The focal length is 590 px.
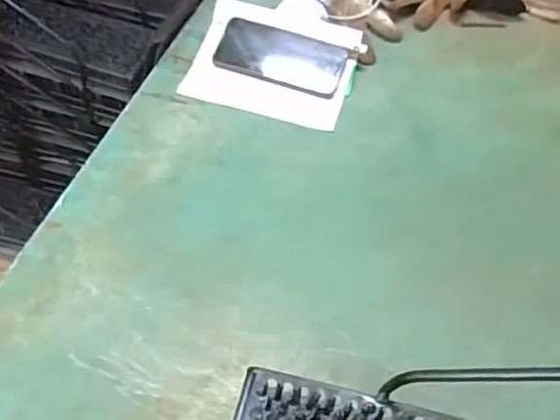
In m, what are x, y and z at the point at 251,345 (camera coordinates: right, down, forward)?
(-0.024, 0.117, 0.510)

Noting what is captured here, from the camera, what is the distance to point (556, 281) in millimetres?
585

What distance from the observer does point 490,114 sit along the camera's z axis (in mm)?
746

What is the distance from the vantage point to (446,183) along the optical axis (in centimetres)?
66.1

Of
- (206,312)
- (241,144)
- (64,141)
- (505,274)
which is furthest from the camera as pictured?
(64,141)

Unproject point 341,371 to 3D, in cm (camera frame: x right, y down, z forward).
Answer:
(5.2, 13.6, 49.8)

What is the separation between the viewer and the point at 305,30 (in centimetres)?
78.0

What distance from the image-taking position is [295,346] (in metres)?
0.513

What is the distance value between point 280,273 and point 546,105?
0.443 m

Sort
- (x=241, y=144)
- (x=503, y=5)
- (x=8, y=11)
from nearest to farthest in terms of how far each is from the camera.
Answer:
(x=241, y=144) → (x=503, y=5) → (x=8, y=11)

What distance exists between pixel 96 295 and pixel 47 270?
0.054 m

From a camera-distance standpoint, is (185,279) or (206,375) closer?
(206,375)

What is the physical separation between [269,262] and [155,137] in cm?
20.9

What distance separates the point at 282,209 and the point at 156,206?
130 millimetres

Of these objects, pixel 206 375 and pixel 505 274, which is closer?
pixel 206 375

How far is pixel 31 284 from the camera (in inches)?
21.06

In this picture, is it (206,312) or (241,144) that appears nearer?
(206,312)

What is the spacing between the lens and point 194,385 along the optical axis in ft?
1.586

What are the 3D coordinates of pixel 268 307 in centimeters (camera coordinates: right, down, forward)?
(-1.1, 8.8, 53.6)

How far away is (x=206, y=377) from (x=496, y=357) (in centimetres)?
25.3

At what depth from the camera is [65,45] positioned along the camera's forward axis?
3.565 ft

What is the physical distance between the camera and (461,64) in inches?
32.10

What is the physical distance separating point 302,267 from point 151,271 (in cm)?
14.2
